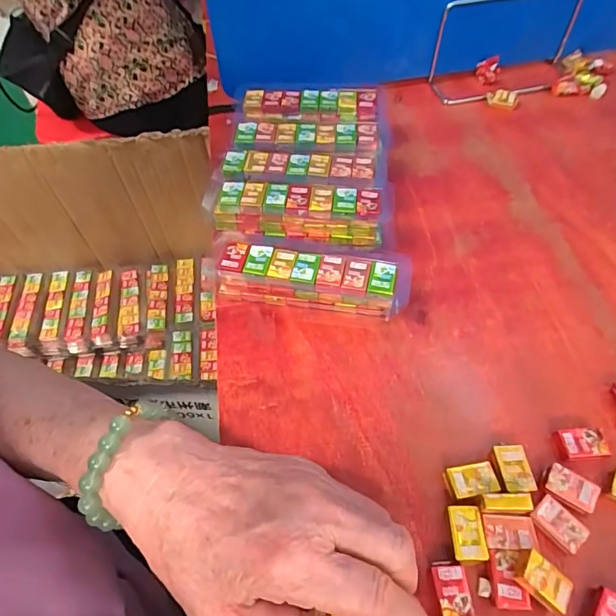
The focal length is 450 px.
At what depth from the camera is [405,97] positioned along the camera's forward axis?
0.48 metres

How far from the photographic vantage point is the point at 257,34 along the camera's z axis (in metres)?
0.46

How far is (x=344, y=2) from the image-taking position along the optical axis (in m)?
0.36

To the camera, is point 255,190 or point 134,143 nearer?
point 255,190

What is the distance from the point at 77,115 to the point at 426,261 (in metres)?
0.77

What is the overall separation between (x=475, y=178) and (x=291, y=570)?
1.200 ft

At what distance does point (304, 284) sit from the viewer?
0.30 meters

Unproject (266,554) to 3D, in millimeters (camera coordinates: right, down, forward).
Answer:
(-16, 97, 171)

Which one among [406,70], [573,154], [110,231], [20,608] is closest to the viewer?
[20,608]

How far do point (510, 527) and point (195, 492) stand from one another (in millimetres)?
162

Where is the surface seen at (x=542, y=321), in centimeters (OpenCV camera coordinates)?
(16.5, 0.9, 31.7)

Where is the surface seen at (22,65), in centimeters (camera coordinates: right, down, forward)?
(-48.9, -41.5, 76.9)

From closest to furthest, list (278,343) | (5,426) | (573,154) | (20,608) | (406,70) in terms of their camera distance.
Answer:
(20,608)
(5,426)
(278,343)
(573,154)
(406,70)

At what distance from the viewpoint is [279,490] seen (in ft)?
0.61

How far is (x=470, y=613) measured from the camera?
20.7 cm

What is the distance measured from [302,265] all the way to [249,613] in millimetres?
198

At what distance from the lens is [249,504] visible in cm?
18.4

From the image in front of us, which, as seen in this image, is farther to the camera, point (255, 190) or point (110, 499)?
point (255, 190)

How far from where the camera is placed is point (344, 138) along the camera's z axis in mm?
376

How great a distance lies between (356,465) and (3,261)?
684mm

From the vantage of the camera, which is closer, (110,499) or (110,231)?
(110,499)

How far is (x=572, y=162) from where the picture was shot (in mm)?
423

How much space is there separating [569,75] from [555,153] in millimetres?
134
